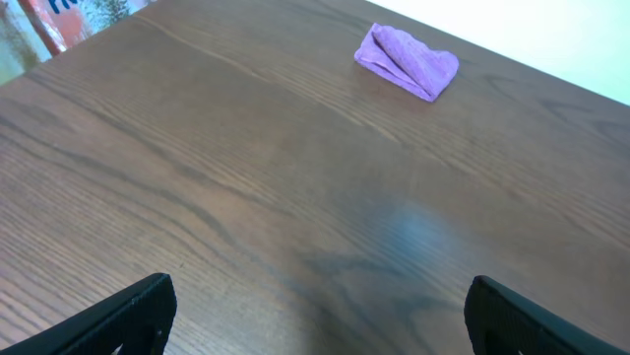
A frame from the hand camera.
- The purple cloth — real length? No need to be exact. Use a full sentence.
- The overall length of the purple cloth works out to 158mm.
